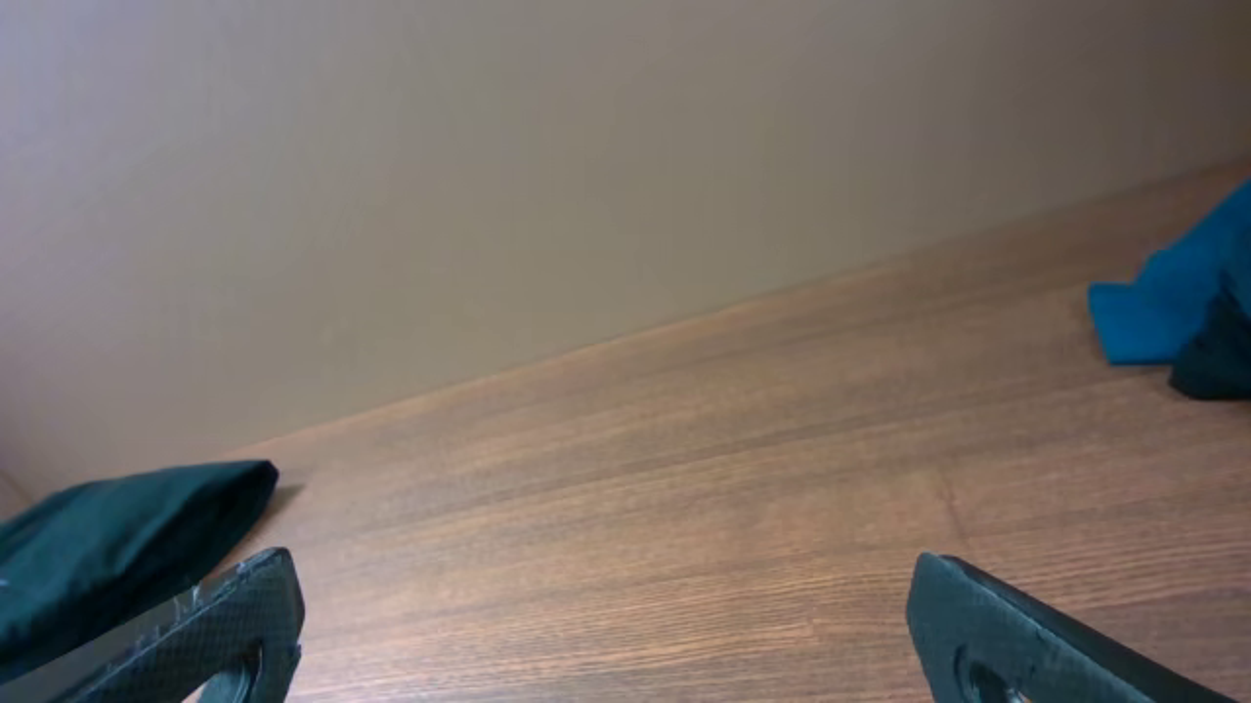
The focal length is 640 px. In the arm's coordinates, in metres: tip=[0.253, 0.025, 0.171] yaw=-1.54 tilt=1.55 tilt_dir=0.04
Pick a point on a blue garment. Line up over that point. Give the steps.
Blue garment: at (1148, 313)
Spot straight below the gripper: below the picture
Error right in the picture ≈ 0.270 m
Error up in the picture ≈ 0.276 m
Picture right, in the arm's axes = (cos(yaw), sin(yaw)) = (cos(-1.54), sin(-1.54)) = (0.031, -1.000)
Picture up, in the arm's axes = (-sin(yaw), cos(yaw)) = (1.000, 0.031)
Move = error right × picture right + error up × picture up = 0.270 × (0.031, -1.000) + 0.276 × (1.000, 0.031) = (0.284, -0.261) m
Target = tip + move = (0.253, 0.025) + (0.284, -0.261) = (0.537, -0.236) m
Distance to move = √(0.284² + (-0.261)²) = 0.386 m
Lined up before moving (within 0.02 m)? 0.386 ≥ 0.02, so no
